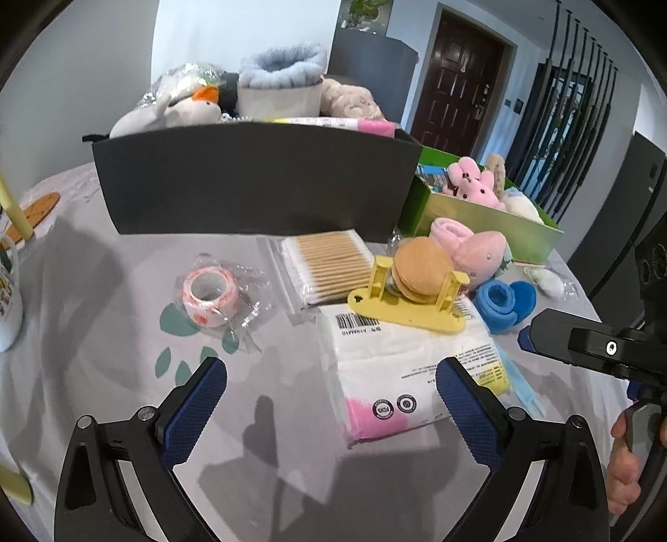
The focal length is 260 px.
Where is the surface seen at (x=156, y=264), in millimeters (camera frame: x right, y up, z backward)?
(-164, 18, -202)

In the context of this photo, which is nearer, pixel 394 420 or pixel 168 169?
pixel 394 420

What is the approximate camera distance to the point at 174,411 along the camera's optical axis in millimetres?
67

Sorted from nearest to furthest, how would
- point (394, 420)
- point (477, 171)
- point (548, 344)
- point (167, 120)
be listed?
point (548, 344) < point (394, 420) < point (167, 120) < point (477, 171)

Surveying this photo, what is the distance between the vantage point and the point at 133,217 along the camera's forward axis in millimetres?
207

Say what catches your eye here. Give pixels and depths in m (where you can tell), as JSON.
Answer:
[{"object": "pink bunny", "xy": [475, 184], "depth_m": 0.252}, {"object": "tissue pack", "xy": [400, 363], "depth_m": 0.155}, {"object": "tabletop", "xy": [104, 292]}]

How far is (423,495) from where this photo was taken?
0.364ft

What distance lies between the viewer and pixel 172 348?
0.15 m

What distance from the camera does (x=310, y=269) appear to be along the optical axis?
0.20 metres

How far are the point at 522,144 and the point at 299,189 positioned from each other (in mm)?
2019

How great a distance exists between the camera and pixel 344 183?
217mm

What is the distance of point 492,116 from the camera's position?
6.859 feet

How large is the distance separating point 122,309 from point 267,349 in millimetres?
131

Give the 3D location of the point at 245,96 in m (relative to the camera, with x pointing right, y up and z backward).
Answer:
(-0.074, 0.161, -0.171)

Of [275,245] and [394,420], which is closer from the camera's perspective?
[394,420]

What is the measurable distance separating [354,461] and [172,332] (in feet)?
0.50

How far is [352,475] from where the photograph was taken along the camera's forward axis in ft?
0.39

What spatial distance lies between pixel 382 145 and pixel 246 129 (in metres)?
0.11
